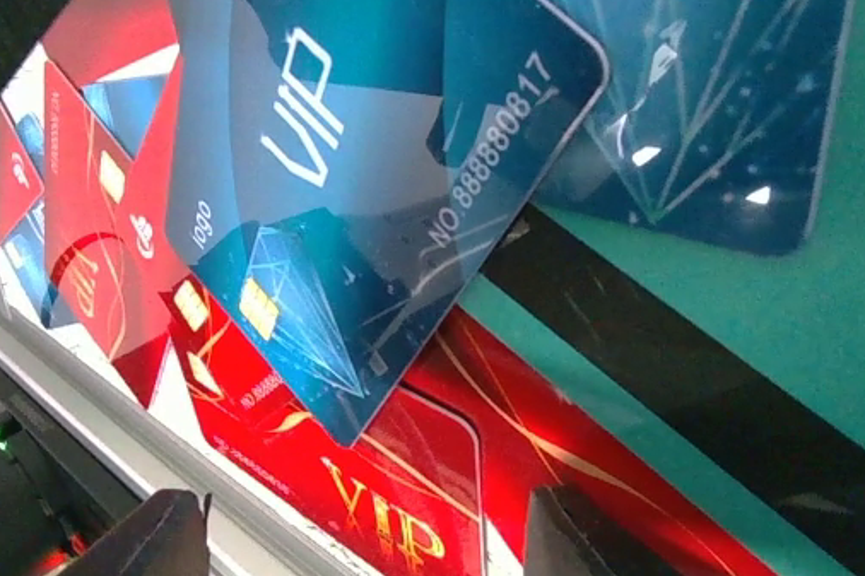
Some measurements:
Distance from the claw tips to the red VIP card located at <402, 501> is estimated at 29 millimeters.
